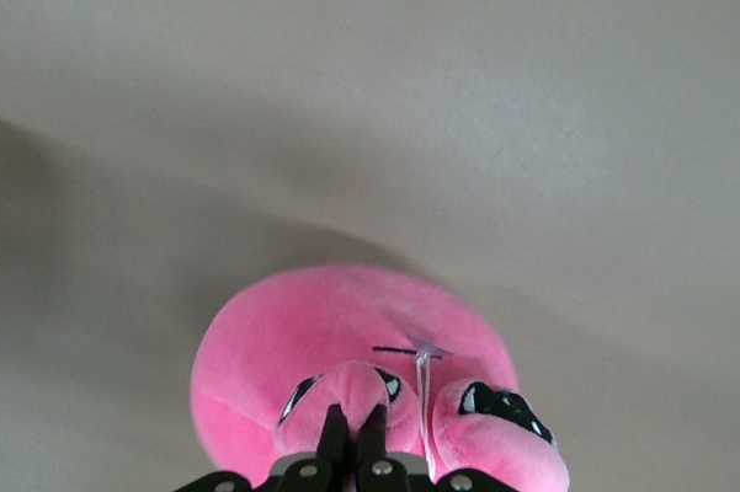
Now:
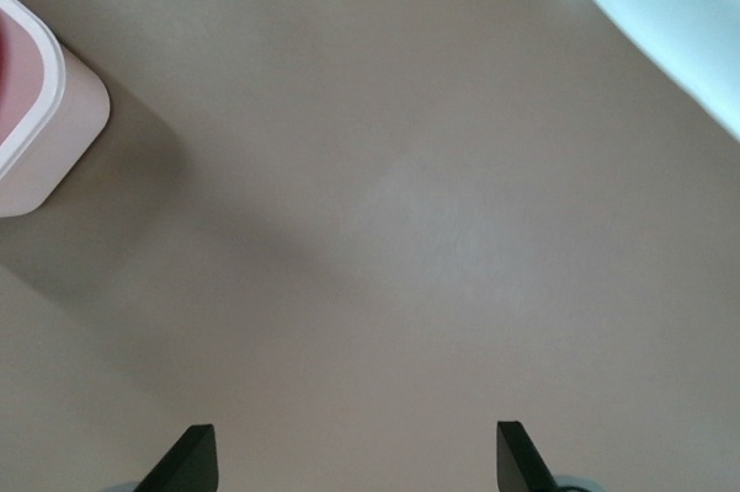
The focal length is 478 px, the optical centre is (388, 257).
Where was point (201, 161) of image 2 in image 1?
[63, 153]
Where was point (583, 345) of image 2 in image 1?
[698, 219]
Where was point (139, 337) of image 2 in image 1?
[101, 400]
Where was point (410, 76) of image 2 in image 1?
out of view
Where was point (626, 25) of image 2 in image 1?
out of view
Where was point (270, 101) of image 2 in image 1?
[109, 27]
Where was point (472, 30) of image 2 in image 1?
out of view
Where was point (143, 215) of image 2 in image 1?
[30, 253]
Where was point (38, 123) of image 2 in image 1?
out of view
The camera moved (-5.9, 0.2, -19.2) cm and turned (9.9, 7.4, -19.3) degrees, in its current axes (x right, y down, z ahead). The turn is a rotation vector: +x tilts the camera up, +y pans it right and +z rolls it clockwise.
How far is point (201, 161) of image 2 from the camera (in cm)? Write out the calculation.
In image 1: (63, 153)
Lens distortion: small
Corrected for the turn = (63, 153) rotated by (-9.9, -7.4, 19.3) degrees = (26, 114)
Shift in x = 26 - 201 = -175 px
Pixels from centre = 26 - 388 = -362 px
Depth = (focal length * move right - pixels from centre * move ahead) / shift = (478 * (-5.9) - (-362) * (-19.2)) / (-175) = (-2820.2 - 6950.4) / (-175) = -9770.6 / (-175) = 55.8 cm
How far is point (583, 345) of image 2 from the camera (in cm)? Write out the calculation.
In image 1: (698, 219)
Lens distortion: small
Corrected for the turn = (698, 219) rotated by (-9.9, -7.4, 19.3) degrees = (604, 390)
Shift in y = 390 - 345 = 45 px
Pixels from centre = 390 - 257 = 133 px
Depth = (focal length * move down - pixels from centre * move ahead) / shift = (478 * 0.2 - 133 * (-19.2)) / 45 = (95.6 - (-2553.6)) / 45 = 2649.2 / 45 = 58.9 cm
